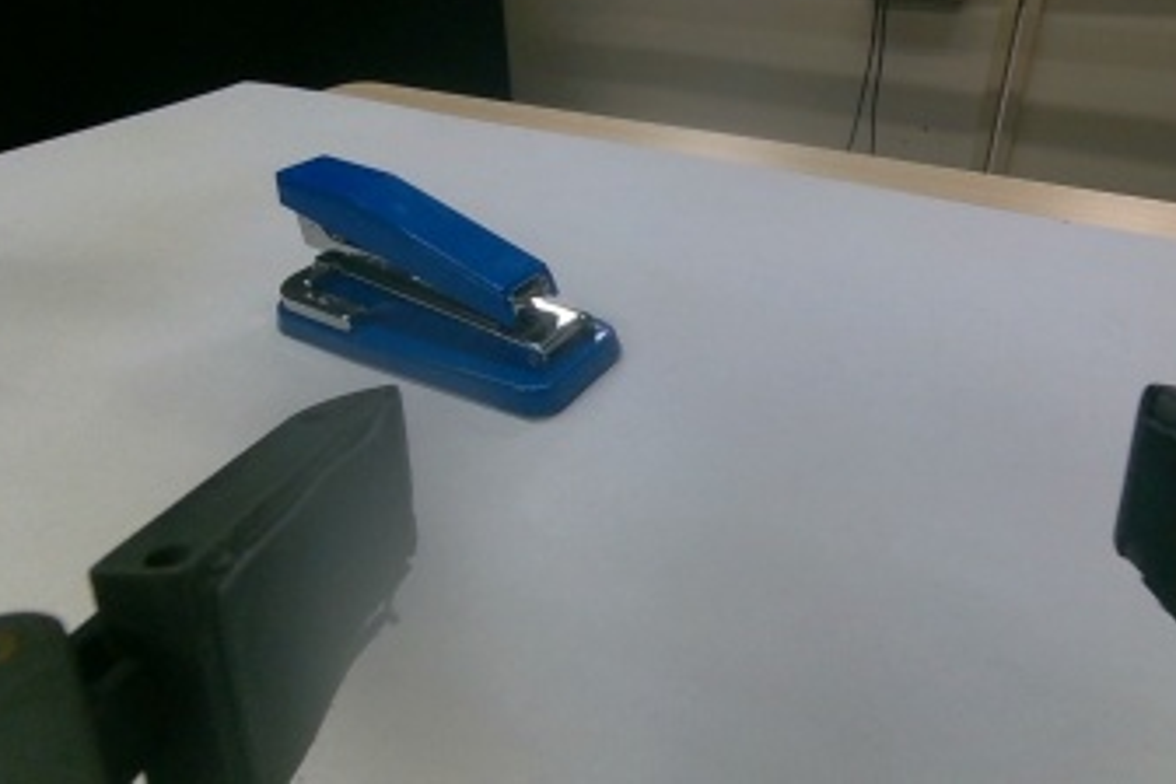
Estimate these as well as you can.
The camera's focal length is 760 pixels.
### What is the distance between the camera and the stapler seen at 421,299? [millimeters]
About 263 millimeters from the camera.

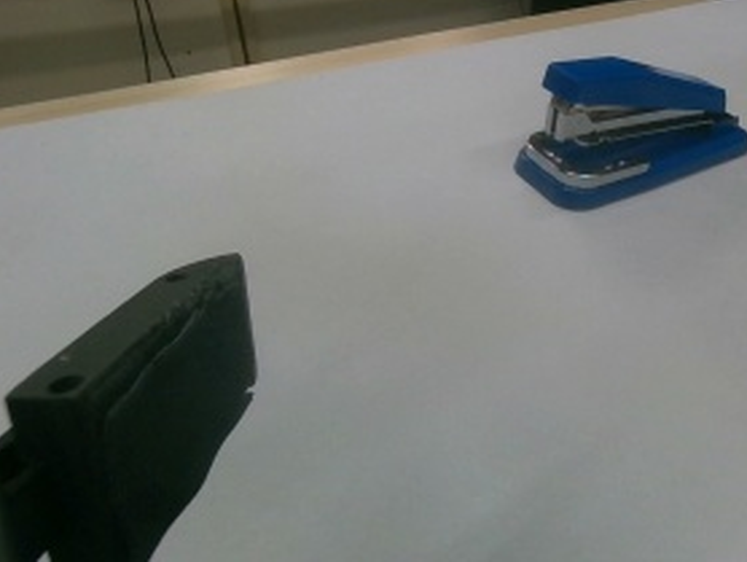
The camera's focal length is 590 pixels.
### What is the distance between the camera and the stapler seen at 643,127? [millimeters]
About 301 millimeters from the camera.

